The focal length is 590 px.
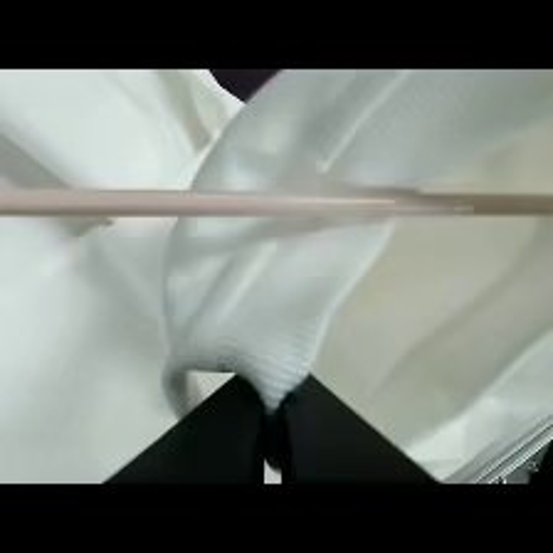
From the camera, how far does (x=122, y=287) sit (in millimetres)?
314

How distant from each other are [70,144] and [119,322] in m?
0.09

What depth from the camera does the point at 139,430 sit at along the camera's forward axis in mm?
322

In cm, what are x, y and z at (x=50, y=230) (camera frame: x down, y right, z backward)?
(-2.7, -10.2, -29.3)

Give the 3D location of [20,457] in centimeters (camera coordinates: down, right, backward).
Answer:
(8.3, -11.5, -28.7)

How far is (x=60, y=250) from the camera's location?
0.969 ft

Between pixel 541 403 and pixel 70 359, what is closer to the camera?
pixel 70 359

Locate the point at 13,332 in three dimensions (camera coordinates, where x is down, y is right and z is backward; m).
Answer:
(0.022, -0.117, -0.284)

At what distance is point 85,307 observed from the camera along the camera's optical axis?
304 millimetres

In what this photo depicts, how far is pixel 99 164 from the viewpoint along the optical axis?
12.00 inches

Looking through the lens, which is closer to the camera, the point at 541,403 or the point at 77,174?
the point at 77,174

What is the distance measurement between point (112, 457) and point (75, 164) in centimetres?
15.4

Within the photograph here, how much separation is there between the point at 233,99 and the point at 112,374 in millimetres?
171

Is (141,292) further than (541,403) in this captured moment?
No

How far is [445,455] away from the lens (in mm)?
459

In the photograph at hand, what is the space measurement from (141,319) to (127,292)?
0.02 m

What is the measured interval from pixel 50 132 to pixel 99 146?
0.03m

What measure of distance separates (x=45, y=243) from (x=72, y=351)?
5.6 centimetres

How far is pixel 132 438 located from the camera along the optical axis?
319 millimetres

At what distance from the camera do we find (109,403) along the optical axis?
1.024 ft

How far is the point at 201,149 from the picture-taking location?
1.104 feet
